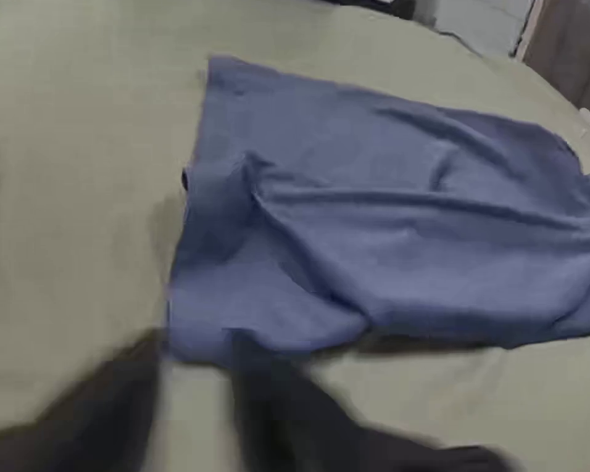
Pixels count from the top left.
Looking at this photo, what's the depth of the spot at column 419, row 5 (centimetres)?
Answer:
286
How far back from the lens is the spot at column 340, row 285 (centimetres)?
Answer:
19
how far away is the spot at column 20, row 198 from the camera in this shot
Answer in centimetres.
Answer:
18
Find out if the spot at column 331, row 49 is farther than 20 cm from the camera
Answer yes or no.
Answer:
yes
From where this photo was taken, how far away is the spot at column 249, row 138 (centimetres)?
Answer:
29
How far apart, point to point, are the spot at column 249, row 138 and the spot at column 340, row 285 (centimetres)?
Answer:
16
